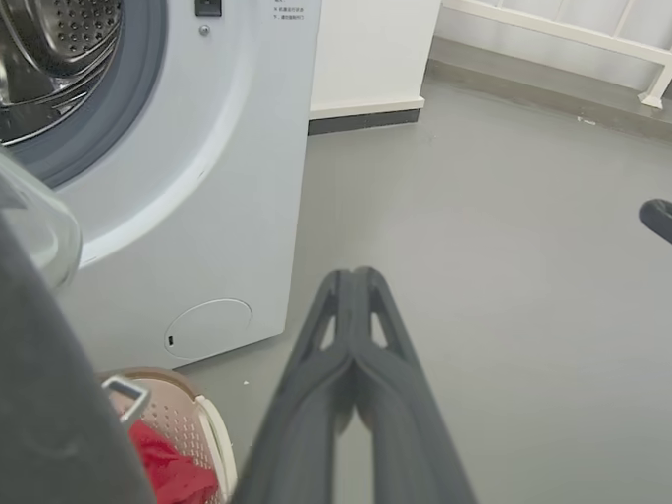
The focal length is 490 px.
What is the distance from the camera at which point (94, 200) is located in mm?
473

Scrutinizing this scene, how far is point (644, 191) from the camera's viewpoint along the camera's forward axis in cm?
125.2

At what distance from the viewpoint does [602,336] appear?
83.6cm

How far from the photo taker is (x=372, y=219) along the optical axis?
1017 millimetres

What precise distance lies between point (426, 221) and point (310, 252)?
0.28 metres

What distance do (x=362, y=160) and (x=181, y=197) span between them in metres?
0.75

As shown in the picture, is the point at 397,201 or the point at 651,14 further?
the point at 651,14

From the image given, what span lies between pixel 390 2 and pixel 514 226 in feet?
1.96

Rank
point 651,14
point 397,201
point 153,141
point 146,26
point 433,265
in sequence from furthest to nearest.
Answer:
point 651,14, point 397,201, point 433,265, point 153,141, point 146,26

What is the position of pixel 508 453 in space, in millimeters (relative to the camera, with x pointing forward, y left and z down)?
(651, -235, 277)

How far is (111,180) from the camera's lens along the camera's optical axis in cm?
46.8

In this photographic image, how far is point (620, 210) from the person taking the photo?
1179 mm

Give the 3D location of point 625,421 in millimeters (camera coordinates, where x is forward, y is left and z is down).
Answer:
(705, -440, 260)

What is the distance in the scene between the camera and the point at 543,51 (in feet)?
5.89

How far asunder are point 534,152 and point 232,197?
109.0 centimetres

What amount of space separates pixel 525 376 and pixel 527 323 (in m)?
0.12

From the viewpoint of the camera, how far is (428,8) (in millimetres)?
1189

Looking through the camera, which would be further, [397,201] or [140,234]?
[397,201]

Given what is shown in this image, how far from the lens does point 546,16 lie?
1.72 metres

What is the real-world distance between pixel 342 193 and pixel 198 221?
581 millimetres

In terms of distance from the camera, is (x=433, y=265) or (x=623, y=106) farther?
(x=623, y=106)

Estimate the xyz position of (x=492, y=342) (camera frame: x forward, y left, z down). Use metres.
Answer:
(0.803, -0.262, 0.152)

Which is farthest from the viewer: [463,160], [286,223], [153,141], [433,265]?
[463,160]
